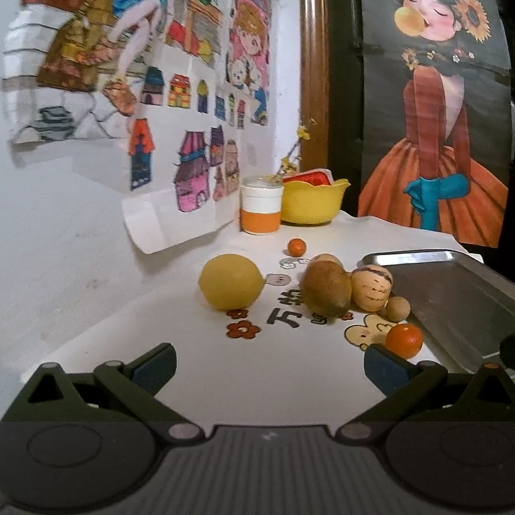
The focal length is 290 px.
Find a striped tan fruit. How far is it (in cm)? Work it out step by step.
Position in the image: (370, 288)
Edge pixels: (371, 265), (371, 312)
Size in pixels = 312 − 265 = 47 px
Physical size ≈ 4.8 cm
Depth = focal length × physical size / size in pixels = 290 × 4.8 / 47 = 29.6 cm
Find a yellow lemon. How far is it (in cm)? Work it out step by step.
Position in the image: (230, 281)
Edge pixels: (204, 297), (258, 268)
Size in pixels = √((258 − 204)² + (297 − 268)²) = 61 px
Physical size ≈ 6.0 cm
Depth = focal length × physical size / size in pixels = 290 × 6.0 / 61 = 28.5 cm
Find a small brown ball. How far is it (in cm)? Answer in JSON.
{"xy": [398, 308], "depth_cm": 27.6}
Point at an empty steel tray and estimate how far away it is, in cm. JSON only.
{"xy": [473, 301], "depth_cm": 31.4}
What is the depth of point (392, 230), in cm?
65.7
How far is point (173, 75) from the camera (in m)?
0.290
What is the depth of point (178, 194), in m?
0.360
